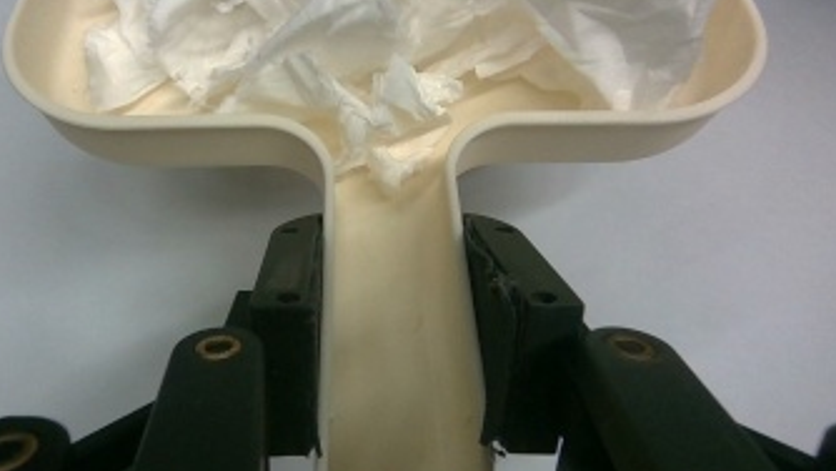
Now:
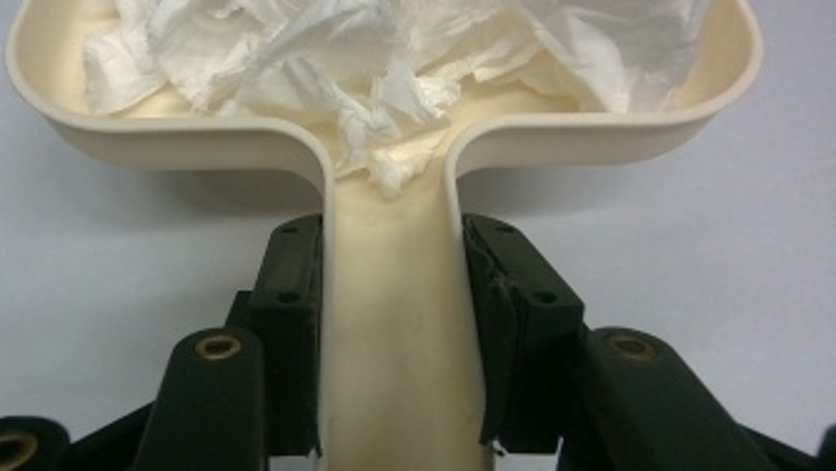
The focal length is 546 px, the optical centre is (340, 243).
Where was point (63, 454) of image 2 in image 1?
on the gripper
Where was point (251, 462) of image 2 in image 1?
on the gripper
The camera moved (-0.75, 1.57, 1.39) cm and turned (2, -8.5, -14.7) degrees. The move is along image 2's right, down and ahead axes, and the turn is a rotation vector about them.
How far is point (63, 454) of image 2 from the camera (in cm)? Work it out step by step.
In image 1: it moves with the camera, so can't triangulate
Depth ≈ 5.7 cm
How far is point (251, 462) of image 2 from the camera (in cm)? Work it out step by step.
In image 1: it moves with the camera, so can't triangulate
Depth ≈ 5.2 cm
